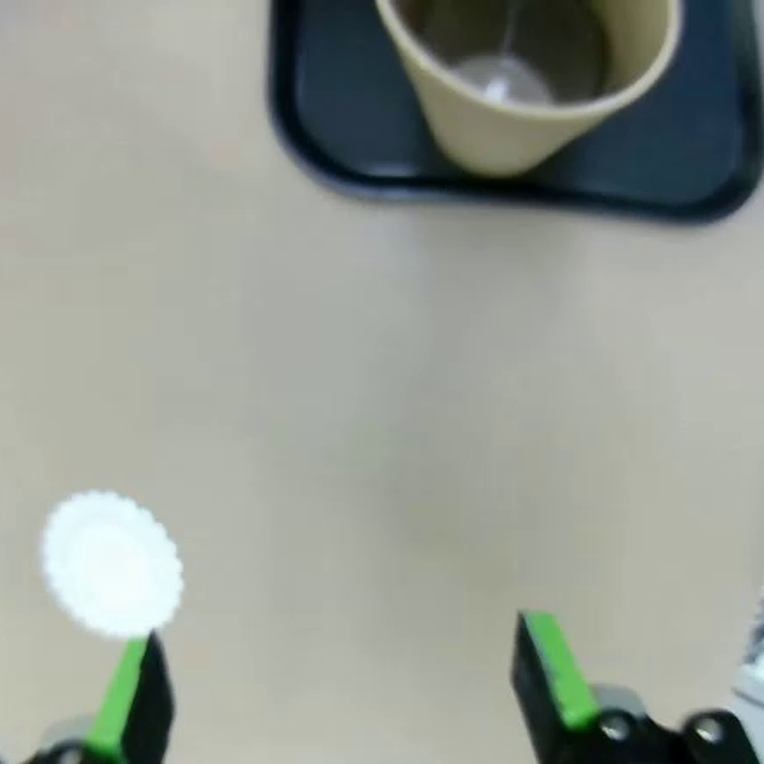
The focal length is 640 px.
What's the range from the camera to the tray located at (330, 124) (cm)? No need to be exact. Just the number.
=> 30
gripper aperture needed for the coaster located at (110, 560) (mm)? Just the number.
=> 103
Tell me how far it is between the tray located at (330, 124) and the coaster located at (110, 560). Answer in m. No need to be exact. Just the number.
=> 0.29
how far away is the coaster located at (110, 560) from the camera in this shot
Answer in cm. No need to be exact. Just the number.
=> 39
